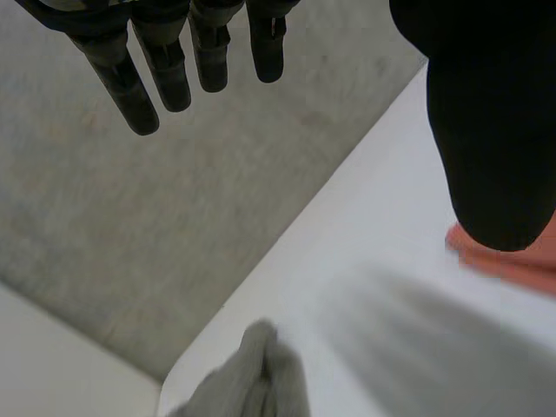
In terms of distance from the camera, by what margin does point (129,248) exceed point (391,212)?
23.6 cm.
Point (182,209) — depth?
64.7 cm.
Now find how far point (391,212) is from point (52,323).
59.8 cm.
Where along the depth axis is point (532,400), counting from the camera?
17.2 cm.
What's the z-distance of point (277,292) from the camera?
51.0 cm.
